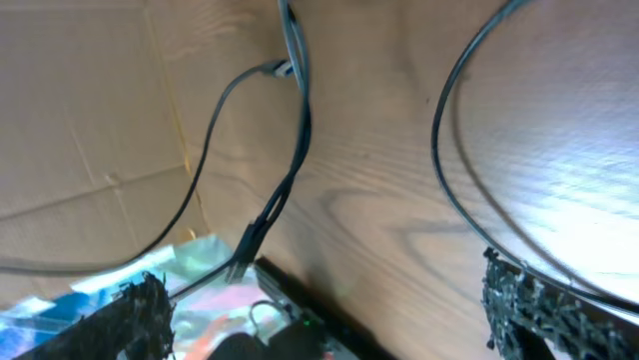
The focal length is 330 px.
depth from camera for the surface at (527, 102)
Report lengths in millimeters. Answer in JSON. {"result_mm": 177}
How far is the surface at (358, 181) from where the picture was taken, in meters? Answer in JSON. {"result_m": 0.316}
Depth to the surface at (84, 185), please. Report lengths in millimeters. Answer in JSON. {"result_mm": 729}
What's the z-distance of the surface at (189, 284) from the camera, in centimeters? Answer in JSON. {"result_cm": 93.0}
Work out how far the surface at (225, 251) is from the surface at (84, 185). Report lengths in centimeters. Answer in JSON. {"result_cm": 40.7}
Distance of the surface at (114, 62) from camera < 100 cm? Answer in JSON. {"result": true}
